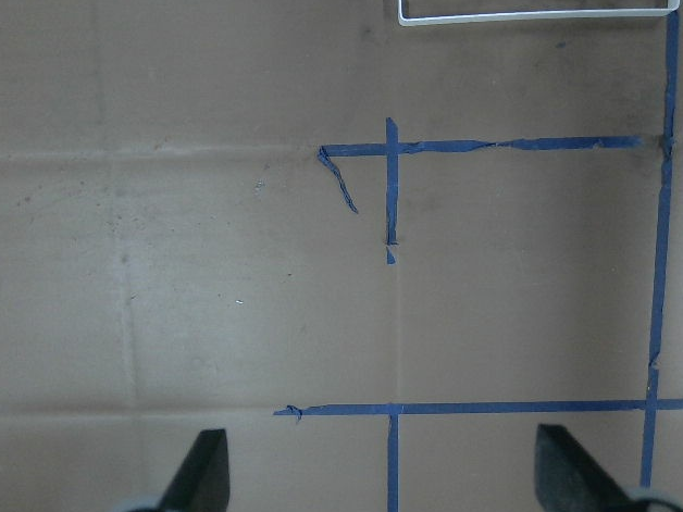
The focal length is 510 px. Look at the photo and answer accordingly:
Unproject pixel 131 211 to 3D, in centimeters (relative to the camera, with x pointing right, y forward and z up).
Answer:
(-18.8, 45.3, 4.0)

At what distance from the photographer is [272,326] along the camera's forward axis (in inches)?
18.33

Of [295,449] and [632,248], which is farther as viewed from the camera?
[295,449]

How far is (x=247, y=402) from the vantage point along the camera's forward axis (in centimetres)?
47.7

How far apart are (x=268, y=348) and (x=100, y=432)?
0.184 metres

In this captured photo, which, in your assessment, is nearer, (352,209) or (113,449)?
(352,209)

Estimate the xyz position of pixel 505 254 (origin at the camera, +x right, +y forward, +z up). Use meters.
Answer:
(0.146, 0.451, 0.001)

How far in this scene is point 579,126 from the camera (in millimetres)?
434

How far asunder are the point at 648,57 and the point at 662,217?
138 millimetres

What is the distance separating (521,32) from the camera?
424mm

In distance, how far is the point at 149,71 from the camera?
0.436 m

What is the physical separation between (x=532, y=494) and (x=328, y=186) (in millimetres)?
350

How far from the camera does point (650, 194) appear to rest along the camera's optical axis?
0.441m

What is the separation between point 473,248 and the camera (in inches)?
17.76

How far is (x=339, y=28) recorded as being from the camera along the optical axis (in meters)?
0.427

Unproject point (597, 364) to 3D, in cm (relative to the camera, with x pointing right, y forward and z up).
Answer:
(23.5, 46.3, -10.0)

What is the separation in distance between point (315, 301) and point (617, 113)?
308mm

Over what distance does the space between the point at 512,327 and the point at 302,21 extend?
326 mm

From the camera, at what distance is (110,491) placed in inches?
19.43

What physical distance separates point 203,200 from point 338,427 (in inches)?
9.65
